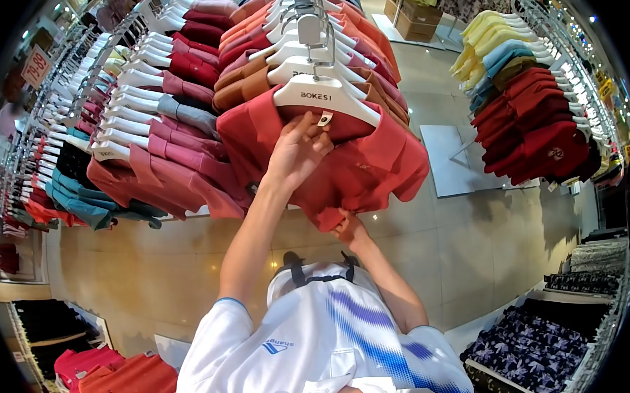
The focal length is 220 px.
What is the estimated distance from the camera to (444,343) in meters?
0.265

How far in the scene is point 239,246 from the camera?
1.155 ft

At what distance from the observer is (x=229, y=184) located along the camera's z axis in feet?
1.534

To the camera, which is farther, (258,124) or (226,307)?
(258,124)

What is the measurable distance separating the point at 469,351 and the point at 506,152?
1.197 meters

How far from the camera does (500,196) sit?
1.735 m

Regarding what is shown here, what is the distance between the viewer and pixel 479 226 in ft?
5.253

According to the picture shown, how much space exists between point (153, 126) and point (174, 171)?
9.9 centimetres

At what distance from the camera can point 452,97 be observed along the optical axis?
77.86 inches

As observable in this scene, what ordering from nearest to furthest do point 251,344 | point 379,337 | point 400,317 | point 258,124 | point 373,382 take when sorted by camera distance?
point 373,382, point 251,344, point 379,337, point 258,124, point 400,317

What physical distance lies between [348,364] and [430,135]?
77.66 inches

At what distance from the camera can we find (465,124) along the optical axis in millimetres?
1834

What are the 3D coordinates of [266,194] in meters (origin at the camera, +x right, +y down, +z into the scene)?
(-0.075, -0.004, 0.334)

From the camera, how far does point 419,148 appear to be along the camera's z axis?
1.028 ft

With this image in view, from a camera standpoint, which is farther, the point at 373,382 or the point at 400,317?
the point at 400,317

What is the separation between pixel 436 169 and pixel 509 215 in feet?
3.858

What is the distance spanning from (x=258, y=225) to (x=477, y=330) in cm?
217.4

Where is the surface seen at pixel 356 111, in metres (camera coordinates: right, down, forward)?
(0.056, -0.114, 0.276)

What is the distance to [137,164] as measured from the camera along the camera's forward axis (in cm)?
28.6

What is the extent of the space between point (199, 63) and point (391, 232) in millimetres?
1777

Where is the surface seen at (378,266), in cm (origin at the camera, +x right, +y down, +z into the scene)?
(14.6, 15.9, 46.9)

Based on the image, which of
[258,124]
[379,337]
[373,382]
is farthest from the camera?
[258,124]

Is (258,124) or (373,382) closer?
(373,382)
